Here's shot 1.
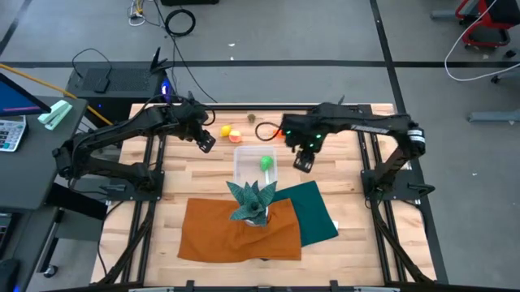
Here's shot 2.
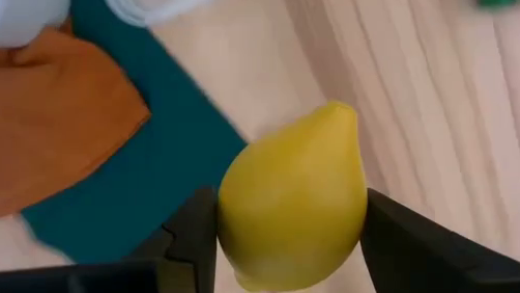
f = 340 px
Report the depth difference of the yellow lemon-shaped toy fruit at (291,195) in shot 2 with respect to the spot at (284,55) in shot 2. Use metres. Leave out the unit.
-0.190
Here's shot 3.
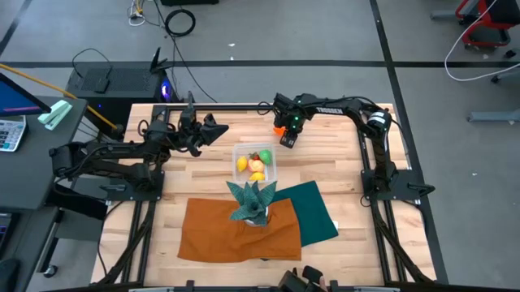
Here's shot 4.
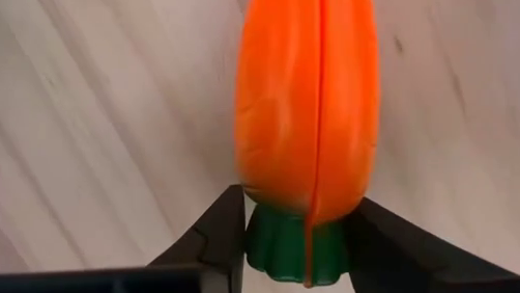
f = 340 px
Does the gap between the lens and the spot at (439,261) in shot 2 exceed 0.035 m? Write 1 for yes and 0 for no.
1
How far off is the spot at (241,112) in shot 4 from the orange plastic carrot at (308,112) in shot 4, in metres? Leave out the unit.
0.017
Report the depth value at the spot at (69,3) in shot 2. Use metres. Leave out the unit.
0.273
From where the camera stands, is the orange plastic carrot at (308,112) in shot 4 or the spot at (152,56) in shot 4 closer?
orange plastic carrot at (308,112) in shot 4
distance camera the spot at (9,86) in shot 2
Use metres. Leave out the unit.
0.278
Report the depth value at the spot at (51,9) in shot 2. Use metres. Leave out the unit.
0.255
